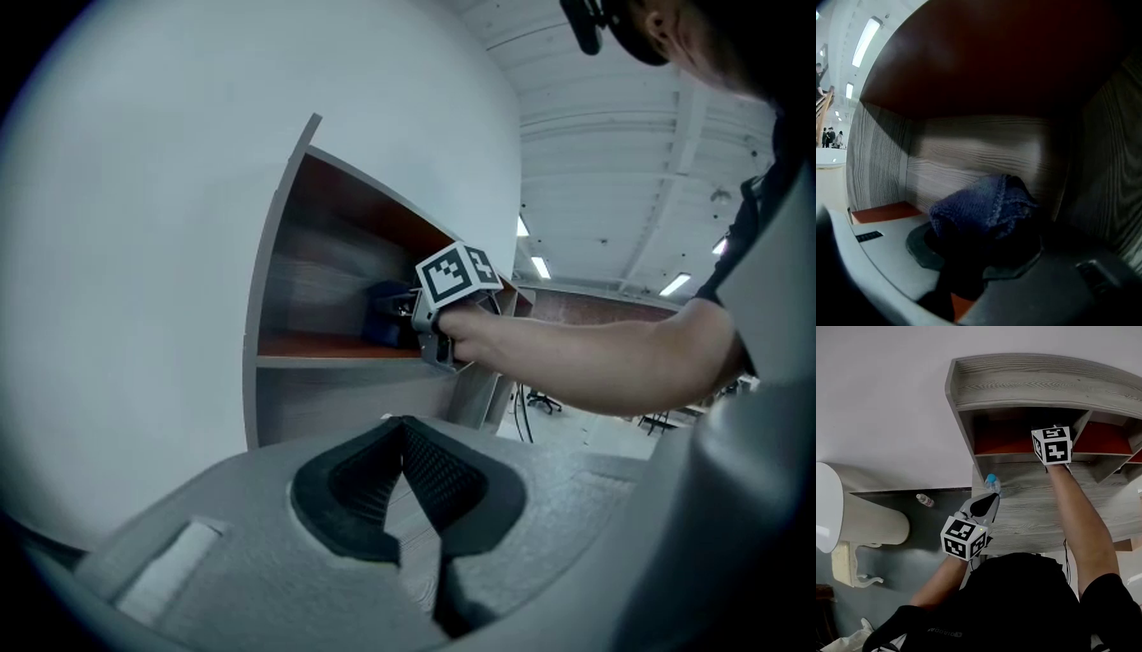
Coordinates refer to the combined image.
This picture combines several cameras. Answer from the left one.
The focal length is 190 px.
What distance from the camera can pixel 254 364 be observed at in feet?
0.505

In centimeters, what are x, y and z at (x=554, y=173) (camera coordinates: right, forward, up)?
(168.3, 153.0, 171.0)

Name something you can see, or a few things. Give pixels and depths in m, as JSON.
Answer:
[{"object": "cloth", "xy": [383, 312], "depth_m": 0.331}, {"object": "cube", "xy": [457, 275], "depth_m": 0.218}]

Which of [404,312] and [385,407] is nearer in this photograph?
[404,312]

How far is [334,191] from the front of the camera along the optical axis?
0.215 meters

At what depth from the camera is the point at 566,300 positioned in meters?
4.508

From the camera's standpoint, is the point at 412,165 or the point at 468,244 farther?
the point at 412,165

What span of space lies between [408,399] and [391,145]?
0.642m

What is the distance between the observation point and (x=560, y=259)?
11.590ft

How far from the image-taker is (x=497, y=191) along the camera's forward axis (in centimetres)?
68.4

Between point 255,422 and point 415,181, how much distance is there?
54.0 cm

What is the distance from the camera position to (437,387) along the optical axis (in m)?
0.611

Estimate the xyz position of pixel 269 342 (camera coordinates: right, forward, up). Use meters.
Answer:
(-0.168, 0.207, -0.022)

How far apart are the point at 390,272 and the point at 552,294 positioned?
612.8 centimetres

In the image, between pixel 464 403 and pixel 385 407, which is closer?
pixel 385 407

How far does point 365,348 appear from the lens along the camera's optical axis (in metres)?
0.288

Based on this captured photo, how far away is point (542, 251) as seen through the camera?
3539mm

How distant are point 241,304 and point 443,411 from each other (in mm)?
682
